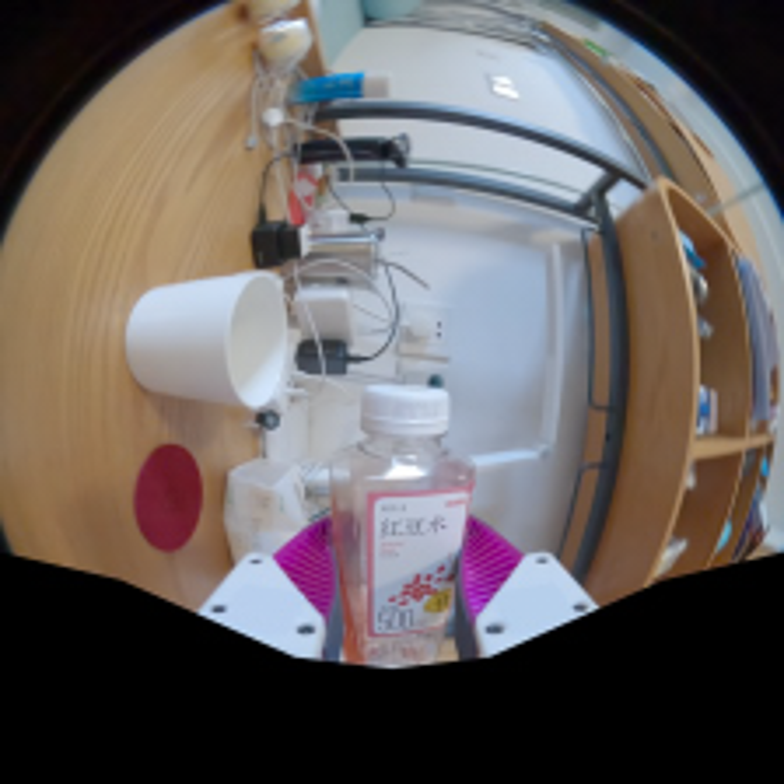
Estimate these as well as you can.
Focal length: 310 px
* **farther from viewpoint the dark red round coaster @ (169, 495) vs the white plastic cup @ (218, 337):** dark red round coaster
